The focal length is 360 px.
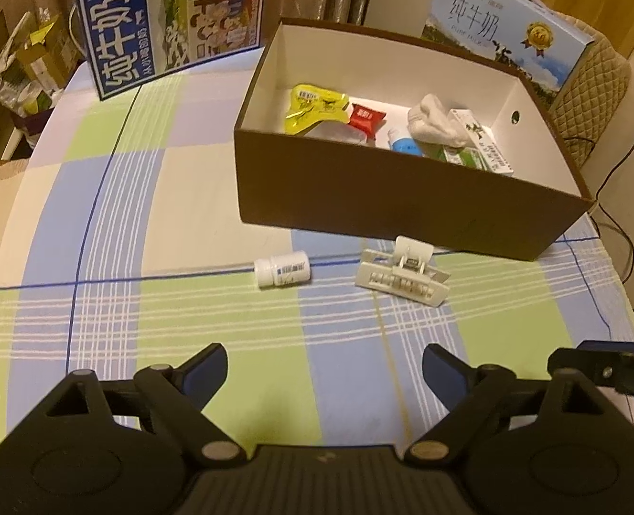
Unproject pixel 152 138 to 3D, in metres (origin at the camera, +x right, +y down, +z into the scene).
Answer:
(-0.206, -0.148, 0.394)

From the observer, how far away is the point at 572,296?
1.166ft

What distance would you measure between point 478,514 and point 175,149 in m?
0.43

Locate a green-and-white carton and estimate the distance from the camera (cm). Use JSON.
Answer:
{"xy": [478, 146], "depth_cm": 42.2}

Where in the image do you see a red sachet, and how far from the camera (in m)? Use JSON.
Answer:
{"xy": [367, 117], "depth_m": 0.419}

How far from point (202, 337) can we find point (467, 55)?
46.3 centimetres

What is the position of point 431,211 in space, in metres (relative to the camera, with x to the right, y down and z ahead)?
(0.104, -0.042, 0.313)

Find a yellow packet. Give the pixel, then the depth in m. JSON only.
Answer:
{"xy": [311, 106], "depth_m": 0.425}

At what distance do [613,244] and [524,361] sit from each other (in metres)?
0.78

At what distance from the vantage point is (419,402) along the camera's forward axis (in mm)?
279

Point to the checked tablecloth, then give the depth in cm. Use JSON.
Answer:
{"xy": [153, 226], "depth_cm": 33.4}

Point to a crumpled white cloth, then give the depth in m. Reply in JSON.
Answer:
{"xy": [435, 123], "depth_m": 0.383}

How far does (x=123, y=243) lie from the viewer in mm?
320

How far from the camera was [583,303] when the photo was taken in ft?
1.15

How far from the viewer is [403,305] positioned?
0.33 meters

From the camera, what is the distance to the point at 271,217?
0.34m

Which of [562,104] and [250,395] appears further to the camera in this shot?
[562,104]

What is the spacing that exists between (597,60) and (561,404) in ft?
3.06

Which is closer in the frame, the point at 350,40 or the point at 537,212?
the point at 537,212

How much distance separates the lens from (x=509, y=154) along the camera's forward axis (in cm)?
44.0

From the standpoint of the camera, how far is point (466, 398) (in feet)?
0.26

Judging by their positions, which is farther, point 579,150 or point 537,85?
point 579,150

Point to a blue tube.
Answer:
(403, 144)
